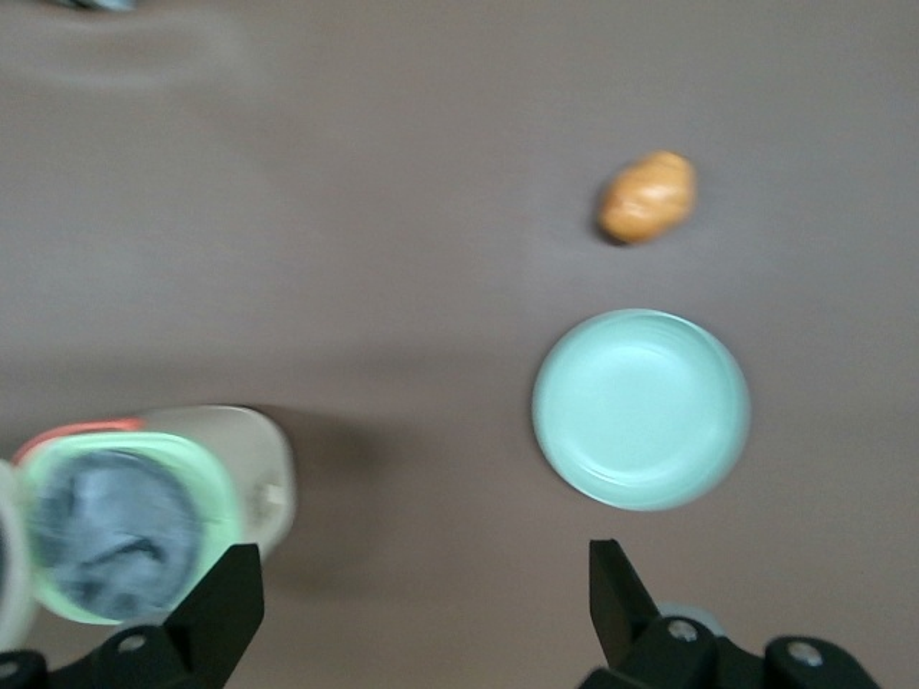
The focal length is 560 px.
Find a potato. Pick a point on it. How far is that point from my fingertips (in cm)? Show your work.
Where the fingertips would meet: at (431, 535), depth ≈ 15.5 cm
Potato: at (649, 200), depth ≈ 49.9 cm
Ahead = object depth - fingertip depth = 49.9 - 15.5 = 34.4 cm
Right of the fingertips ≈ 17.6 cm
Down from the fingertips ≈ -18.5 cm
Distance = √(ahead² + right² + down²) = √(34.4² + 17.6² + (-18.5)²) = 42.8 cm
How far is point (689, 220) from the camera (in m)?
0.548
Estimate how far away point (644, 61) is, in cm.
53.8
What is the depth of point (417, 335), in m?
0.580
